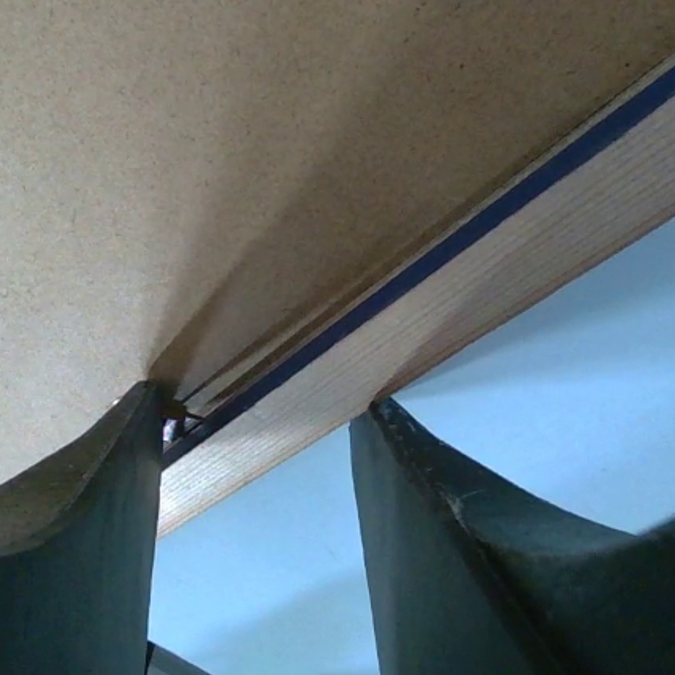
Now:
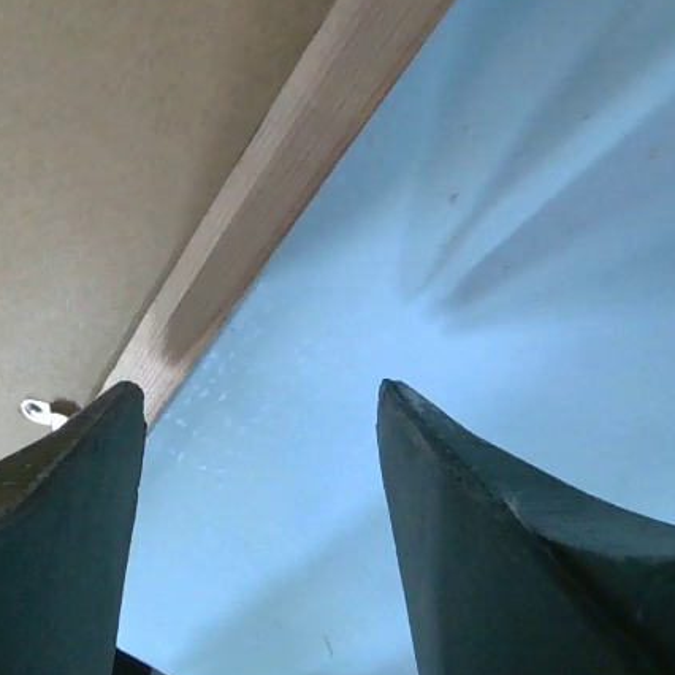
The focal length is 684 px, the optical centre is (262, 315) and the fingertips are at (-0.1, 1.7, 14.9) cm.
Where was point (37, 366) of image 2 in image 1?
[145, 360]
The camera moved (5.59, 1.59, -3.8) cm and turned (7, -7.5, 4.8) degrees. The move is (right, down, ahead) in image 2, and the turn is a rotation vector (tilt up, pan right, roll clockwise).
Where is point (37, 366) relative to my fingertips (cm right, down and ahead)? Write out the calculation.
In image 1: (145, 360)
Lens distortion: small
Corrected for the turn = (145, 360) rotated by (-7, 7.5, -4.8) degrees = (242, 450)
Shift in x = 242 - 37 = 205 px
Pixels from centre = 242 - 262 = -20 px
Depth = (focal length × move right - pixels from centre × move ahead) / shift = (684 × 5.59 - (-20) × (-3.8)) / 205 = (3823.56 - 76) / 205 = 3747.56 / 205 = 18.3 cm
Right of the camera = (x - centre x) × depth / focal length = (37 - 262) × 18.3 / 684 = -6.0 cm
Down from the camera = (y - centre y) × depth / focal length = (366 - 315) × 18.3 / 684 = 1.4 cm
Offset = (right, down, depth) - fingertips = (-6.0, 1.4, 18.3) - (-0.1, 1.7, 14.9) = (-5.9, -0.3, 3.4) cm
Between the fingers? no
